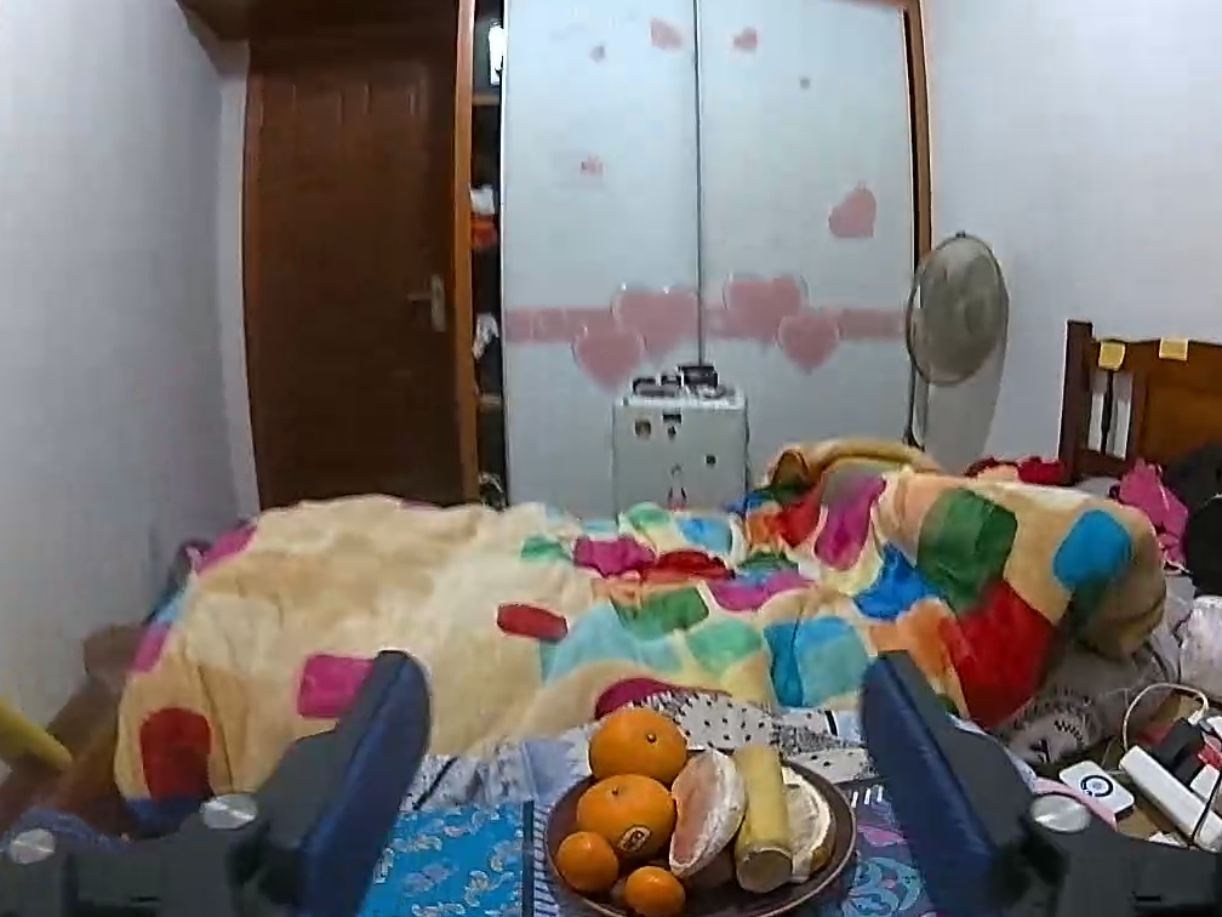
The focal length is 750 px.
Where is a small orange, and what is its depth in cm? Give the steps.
Position in the image: (634, 740)
Edge pixels: (590, 739), (686, 749)
Size in pixels = √((686 - 590)² + (749 - 739)²) = 97 px
Physical size ≈ 6.6 cm
Depth = focal length · physical size / size in pixels = 750 · 6.6 / 97 = 51.0 cm
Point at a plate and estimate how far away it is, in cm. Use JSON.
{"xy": [715, 910], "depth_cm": 36.8}
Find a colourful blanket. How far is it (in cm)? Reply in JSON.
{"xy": [540, 620], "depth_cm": 85.4}
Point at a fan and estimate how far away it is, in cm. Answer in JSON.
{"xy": [958, 297], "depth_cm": 186.9}
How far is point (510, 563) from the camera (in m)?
1.015
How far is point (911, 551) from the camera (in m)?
0.969
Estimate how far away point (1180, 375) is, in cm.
131.8
